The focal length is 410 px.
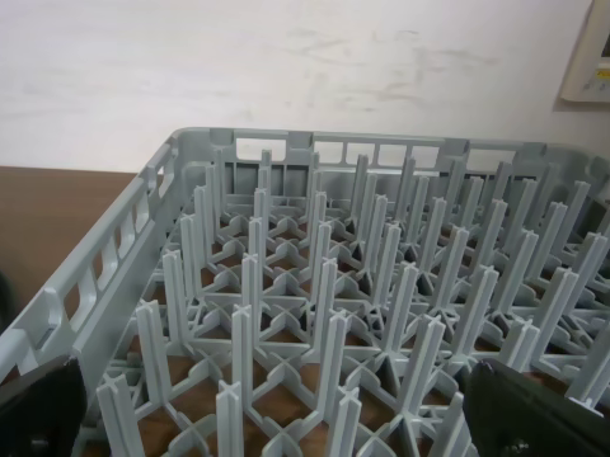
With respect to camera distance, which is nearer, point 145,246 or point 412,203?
point 145,246

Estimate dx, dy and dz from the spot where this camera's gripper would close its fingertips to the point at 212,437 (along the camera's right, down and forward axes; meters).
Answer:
(-0.051, 0.096, 0.159)

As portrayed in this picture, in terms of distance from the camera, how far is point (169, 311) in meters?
0.299

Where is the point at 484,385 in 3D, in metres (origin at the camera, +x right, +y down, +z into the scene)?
(0.039, 0.034, 0.092)

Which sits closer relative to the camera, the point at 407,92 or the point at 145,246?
the point at 145,246

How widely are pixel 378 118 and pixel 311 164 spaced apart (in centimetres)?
14.0

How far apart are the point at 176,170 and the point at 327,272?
25.5 centimetres

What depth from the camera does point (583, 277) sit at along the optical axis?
38.4 centimetres

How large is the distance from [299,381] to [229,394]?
11.2 cm

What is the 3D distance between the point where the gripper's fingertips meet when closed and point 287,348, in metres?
0.228

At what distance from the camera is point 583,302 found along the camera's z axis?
400 millimetres

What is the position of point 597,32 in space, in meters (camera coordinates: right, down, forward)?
(0.357, -0.240, 0.525)

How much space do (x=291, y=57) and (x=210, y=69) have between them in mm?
112

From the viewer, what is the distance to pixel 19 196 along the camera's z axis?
21.00 inches

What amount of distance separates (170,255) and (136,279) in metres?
0.075

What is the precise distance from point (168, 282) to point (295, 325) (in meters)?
0.111

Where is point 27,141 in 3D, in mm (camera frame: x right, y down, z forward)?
(-424, -133, 597)

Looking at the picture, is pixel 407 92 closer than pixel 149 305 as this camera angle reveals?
No

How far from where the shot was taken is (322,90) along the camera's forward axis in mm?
570

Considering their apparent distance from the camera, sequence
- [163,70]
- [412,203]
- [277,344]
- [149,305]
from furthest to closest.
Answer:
[163,70] → [412,203] → [277,344] → [149,305]

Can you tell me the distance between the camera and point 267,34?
0.536 m

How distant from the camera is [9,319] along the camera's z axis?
0.317m

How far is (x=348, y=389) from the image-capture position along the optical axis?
0.294m

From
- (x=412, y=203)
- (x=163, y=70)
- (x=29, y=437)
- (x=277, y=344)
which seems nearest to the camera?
(x=29, y=437)

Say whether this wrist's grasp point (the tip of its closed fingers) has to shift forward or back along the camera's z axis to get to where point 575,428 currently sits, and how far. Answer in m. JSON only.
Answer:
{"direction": "back", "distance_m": 0.028}

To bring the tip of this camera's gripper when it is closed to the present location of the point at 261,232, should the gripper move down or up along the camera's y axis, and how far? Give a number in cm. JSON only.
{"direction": "up", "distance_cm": 3.0}

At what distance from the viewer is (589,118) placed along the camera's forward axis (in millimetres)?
589
